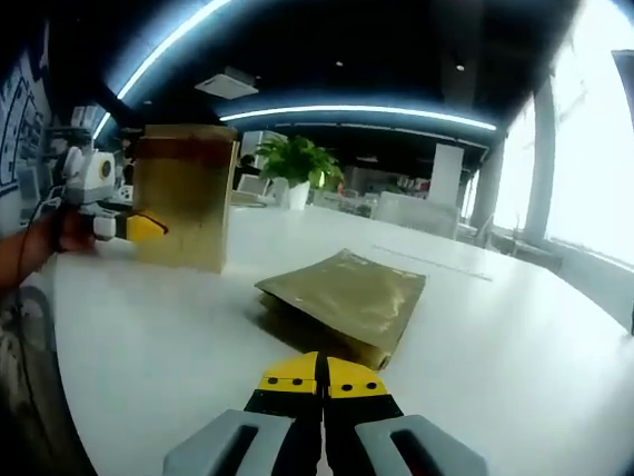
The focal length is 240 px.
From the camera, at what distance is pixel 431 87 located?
2656 millimetres

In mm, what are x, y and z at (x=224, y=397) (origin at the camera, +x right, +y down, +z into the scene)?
(-52, 86, 100)

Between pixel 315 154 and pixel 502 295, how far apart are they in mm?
784

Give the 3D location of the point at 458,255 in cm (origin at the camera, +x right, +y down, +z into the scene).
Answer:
(42.3, 5.0, 61.7)

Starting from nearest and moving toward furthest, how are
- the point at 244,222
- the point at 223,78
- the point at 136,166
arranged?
the point at 136,166, the point at 244,222, the point at 223,78

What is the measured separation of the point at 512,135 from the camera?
268.1 centimetres

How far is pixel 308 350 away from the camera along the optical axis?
15.7 centimetres

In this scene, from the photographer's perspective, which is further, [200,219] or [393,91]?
[393,91]

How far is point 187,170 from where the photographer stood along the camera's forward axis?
0.737 ft

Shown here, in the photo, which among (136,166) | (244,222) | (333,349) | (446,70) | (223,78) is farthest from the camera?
(223,78)

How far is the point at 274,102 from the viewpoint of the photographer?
13.524ft

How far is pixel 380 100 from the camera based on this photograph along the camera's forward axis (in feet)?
11.14

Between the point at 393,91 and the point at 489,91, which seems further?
the point at 393,91

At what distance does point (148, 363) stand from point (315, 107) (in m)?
4.56

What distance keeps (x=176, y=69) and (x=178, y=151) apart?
448.0cm

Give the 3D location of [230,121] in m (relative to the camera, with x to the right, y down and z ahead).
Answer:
(-2.082, -2.759, 4.885)

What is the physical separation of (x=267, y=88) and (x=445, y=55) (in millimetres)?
3006

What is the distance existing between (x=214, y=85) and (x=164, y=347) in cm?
445.4

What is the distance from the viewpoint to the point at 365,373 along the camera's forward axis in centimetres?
8.7

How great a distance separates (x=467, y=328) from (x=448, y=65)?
3.38 meters

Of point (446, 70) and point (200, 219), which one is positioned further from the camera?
point (446, 70)

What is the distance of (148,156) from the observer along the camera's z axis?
0.21 m

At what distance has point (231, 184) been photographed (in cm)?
26.2
